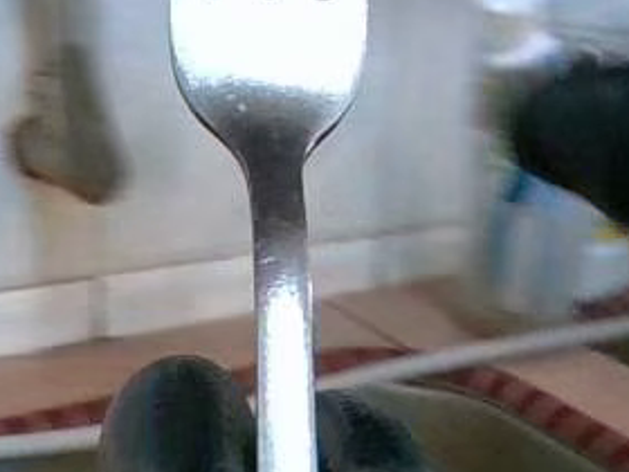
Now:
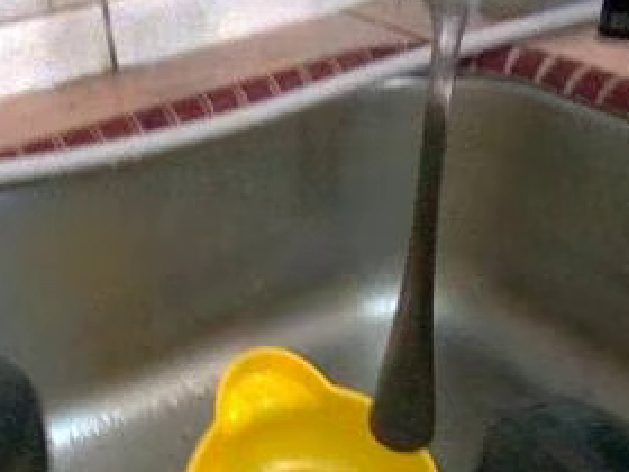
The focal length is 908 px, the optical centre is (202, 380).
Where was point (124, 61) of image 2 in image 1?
[110, 333]
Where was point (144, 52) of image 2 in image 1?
[130, 326]
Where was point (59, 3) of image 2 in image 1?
[54, 277]
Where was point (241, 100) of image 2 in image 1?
hidden
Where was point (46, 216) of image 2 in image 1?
out of view
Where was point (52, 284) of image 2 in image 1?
out of view
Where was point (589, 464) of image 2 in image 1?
on the gripper
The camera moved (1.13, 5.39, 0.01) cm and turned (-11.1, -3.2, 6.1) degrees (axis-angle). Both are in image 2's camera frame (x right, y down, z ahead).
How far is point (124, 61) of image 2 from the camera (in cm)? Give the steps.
Match in image 1: (110, 333)
Lens distortion: small
With the camera's turn undone = (110, 333) rotated by (11.1, 3.2, -6.1) degrees = (145, 161)
Parallax in y = 161 - 61 = 100 px
Pixels from centre = 161 - 380 = -219 px
Depth = (focal length * move down - pixels from centre * move ahead) / parallax = (908 * 5.39 - (-219) * 0.01) / 100 = (4894.12 - (-2.19)) / 100 = 4896.31 / 100 = 49.0 cm
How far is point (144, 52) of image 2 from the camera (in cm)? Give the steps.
Match in image 1: (130, 326)
Lens distortion: small
With the camera's turn undone = (130, 326) rotated by (11.1, 3.2, -6.1) degrees = (164, 151)
Parallax in y = 151 - 52 = 99 px
Pixels from centre = 151 - 380 = -229 px
Depth = (focal length * move down - pixels from centre * move ahead) / parallax = (908 * 5.39 - (-229) * 0.01) / 99 = (4894.12 - (-2.29)) / 99 = 4896.41 / 99 = 49.5 cm
